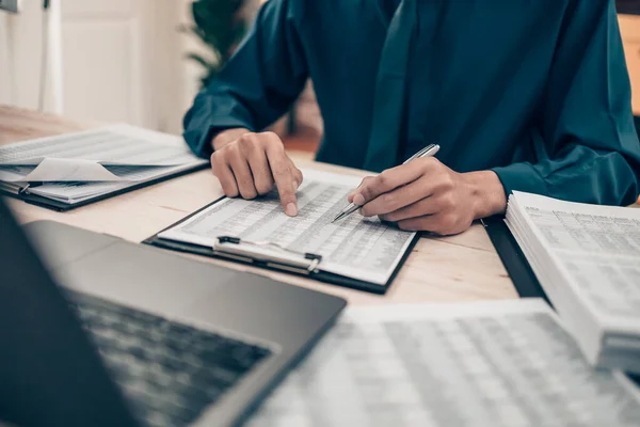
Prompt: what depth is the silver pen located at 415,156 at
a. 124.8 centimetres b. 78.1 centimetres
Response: b

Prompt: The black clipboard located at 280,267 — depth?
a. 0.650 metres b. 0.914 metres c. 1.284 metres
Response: a

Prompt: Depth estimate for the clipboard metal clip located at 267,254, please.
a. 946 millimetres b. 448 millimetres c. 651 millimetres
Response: c

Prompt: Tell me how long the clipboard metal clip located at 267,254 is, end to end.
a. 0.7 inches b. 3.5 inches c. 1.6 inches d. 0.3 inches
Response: b

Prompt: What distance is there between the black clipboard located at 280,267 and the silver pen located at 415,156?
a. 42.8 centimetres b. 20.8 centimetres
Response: b

